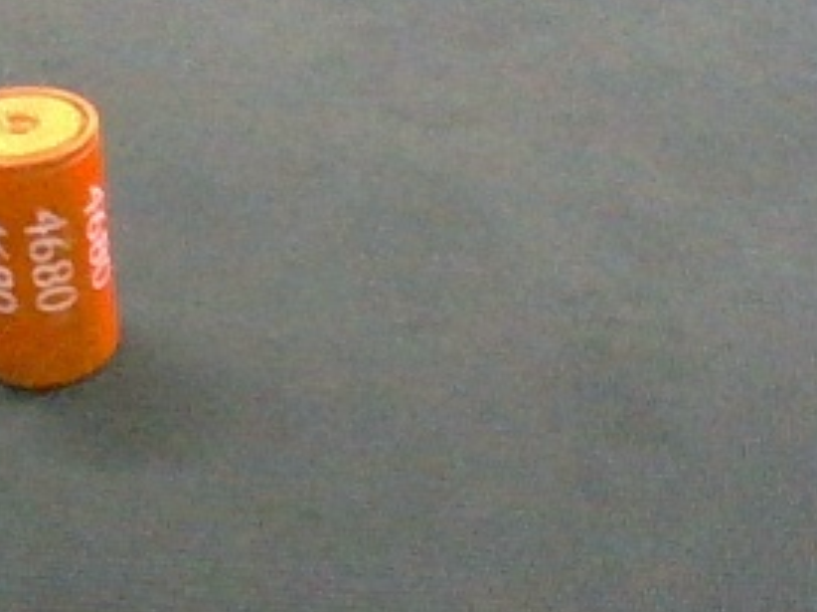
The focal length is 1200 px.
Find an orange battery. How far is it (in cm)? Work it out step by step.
Pixel: (31, 240)
Endpoints: (12, 89), (55, 387)
Span in the image = √((55 − 12)² + (387 − 89)²) = 301 px
Real span ≈ 9.2 cm
Distance from the camera = focal length × real span / span in the image = 1200 × 9.2 / 301 = 36.7 cm
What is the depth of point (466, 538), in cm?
32.1
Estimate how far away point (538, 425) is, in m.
0.361
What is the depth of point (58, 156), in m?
0.333
